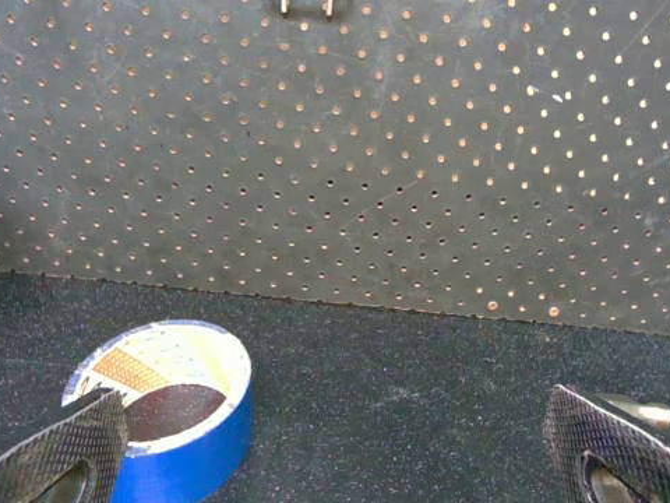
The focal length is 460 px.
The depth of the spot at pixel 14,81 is 317 millimetres.
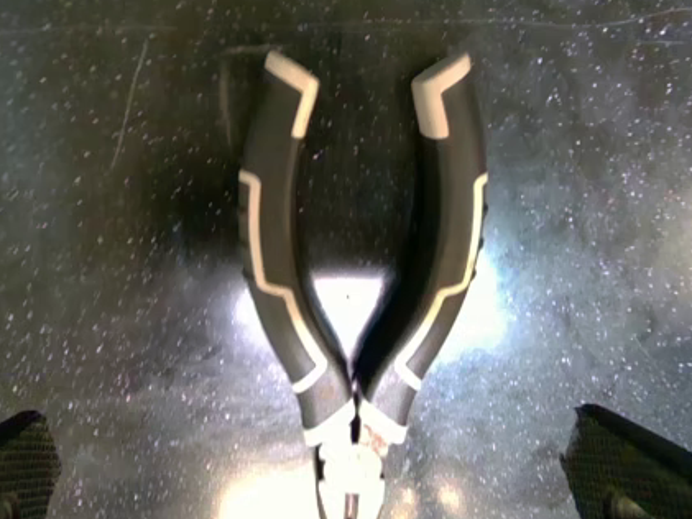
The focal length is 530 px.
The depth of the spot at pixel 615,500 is 82 millimetres.
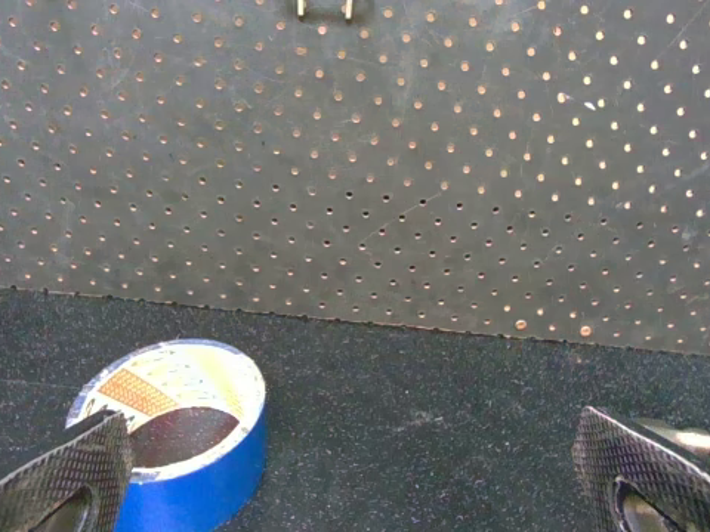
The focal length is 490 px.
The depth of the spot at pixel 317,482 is 256 millimetres.
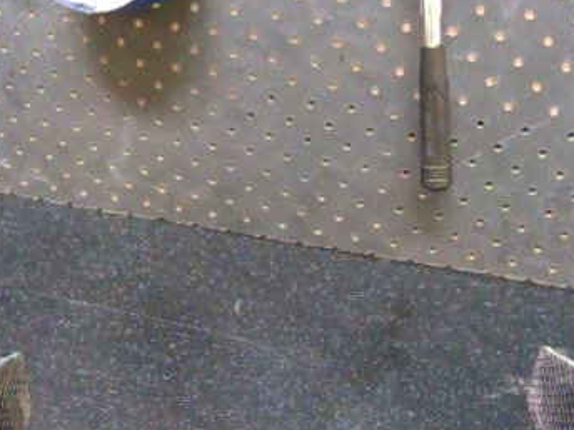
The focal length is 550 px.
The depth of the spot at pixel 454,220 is 356 millimetres.
